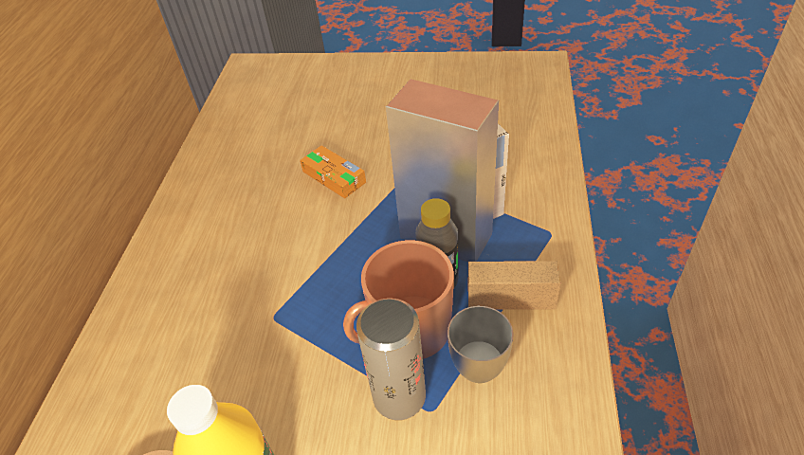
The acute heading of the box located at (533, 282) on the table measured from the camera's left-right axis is 3°.
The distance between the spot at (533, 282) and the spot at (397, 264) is 0.143 metres.
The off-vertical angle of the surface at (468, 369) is 5°.
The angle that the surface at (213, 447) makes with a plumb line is 25°.
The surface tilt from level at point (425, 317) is 88°.
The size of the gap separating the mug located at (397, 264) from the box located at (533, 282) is 0.021 metres.
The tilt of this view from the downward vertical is 43°.
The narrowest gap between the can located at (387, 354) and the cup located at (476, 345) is 0.031 metres.
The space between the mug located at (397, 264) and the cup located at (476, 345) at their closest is 0.008 metres.
